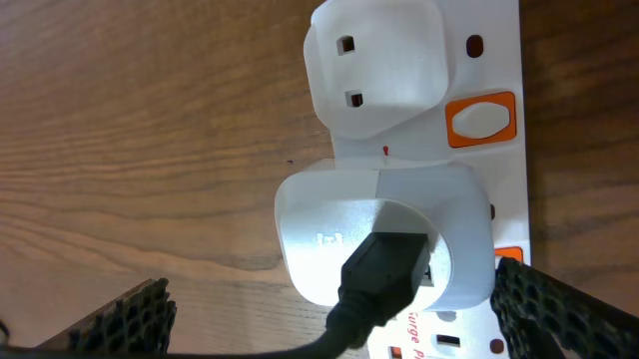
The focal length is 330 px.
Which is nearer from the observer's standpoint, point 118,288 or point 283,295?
point 283,295

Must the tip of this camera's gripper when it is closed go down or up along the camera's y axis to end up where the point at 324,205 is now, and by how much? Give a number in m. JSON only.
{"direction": "up", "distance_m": 0.026}

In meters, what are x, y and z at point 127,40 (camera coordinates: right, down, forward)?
(-0.112, -0.082, 0.190)

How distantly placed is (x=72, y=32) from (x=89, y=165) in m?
0.091

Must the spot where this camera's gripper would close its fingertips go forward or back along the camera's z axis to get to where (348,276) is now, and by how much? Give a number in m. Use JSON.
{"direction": "back", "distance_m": 0.025}

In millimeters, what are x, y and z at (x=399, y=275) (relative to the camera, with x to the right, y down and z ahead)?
(18, 21, 68)

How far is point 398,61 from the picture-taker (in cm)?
10.3

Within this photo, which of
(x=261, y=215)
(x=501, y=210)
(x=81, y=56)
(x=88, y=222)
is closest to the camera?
(x=501, y=210)

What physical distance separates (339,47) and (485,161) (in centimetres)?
6.3

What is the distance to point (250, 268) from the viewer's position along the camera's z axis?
0.199 meters

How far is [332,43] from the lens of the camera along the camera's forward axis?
11.3 cm

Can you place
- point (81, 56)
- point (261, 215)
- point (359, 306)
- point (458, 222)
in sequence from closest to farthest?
point (359, 306)
point (458, 222)
point (261, 215)
point (81, 56)

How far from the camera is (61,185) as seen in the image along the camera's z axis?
0.264 meters

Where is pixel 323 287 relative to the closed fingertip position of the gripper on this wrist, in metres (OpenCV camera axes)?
(0.003, 0.003, 0.016)

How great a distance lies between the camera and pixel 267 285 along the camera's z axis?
0.646 ft

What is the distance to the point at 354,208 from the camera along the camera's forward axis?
9.3 centimetres

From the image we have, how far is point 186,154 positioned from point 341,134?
115 mm

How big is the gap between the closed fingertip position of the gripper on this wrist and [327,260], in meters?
0.014

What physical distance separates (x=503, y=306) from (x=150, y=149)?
206 millimetres

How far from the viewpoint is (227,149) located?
181 mm

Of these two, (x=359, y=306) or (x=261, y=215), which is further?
(x=261, y=215)

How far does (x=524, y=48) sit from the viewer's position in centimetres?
11.4

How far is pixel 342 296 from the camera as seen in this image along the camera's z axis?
2.51 inches

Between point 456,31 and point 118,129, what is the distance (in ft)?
0.693

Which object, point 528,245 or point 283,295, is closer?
point 528,245

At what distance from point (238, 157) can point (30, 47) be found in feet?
0.618

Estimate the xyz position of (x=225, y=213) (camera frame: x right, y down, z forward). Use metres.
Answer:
(-0.055, 0.022, 0.195)
